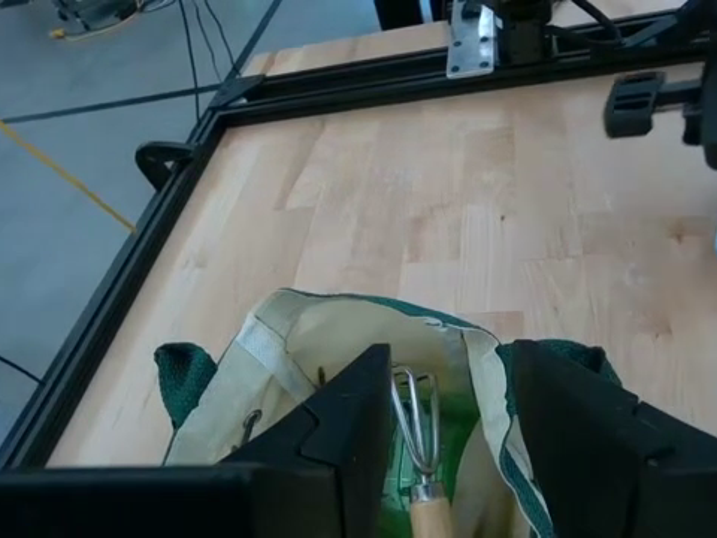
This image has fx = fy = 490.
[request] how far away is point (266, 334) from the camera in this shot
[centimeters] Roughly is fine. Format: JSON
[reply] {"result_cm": 22}
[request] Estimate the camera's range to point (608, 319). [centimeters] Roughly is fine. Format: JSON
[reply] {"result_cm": 31}
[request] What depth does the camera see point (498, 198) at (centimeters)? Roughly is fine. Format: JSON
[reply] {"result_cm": 41}
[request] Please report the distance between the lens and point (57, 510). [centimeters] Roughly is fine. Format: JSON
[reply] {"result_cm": 4}
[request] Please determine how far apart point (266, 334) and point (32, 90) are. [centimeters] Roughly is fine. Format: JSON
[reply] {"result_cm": 423}
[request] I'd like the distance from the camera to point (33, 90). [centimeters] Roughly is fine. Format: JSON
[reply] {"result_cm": 357}
